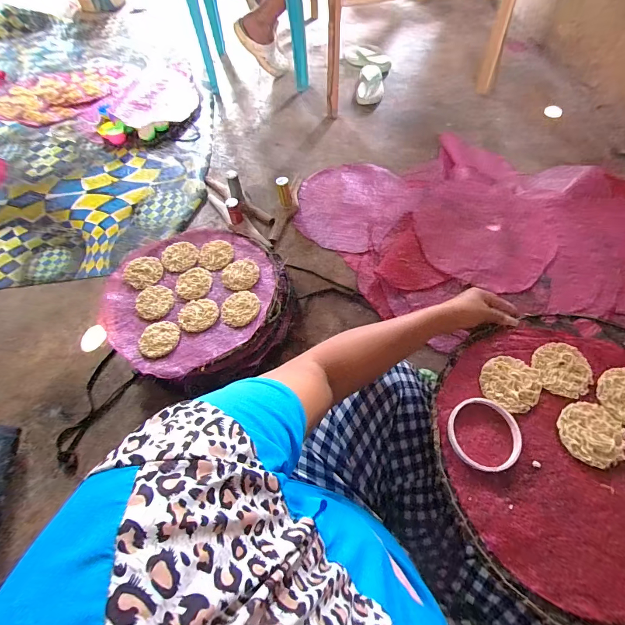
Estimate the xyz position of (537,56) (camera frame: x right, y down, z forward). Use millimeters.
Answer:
(864, -983, 1313)

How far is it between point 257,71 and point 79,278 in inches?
45.38

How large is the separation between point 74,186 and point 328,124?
0.898 metres

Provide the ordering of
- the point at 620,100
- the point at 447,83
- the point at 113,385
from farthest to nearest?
the point at 447,83, the point at 620,100, the point at 113,385

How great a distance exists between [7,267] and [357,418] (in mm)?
1057

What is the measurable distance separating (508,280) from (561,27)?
3.660 feet

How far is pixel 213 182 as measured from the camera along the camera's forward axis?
1082mm

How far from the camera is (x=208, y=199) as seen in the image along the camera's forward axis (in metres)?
1.048

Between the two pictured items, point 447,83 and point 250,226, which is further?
point 447,83

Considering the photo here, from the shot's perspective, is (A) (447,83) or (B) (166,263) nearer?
(B) (166,263)

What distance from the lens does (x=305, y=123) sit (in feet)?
4.031

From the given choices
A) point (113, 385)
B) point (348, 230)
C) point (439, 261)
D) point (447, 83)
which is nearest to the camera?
point (113, 385)

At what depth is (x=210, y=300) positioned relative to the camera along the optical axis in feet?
2.311

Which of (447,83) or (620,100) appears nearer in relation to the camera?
(620,100)

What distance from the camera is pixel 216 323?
0.679m

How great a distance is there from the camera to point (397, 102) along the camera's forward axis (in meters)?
1.264

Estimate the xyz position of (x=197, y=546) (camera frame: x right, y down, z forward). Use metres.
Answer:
(-0.058, 0.118, 0.172)

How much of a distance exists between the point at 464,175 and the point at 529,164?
20.9 centimetres

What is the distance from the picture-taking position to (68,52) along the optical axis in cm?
169.6

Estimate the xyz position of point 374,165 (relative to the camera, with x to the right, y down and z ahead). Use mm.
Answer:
(192, -454, 1057)

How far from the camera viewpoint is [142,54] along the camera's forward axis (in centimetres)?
161.9

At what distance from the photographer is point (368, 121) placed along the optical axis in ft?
3.987

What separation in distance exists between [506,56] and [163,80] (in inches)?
53.92
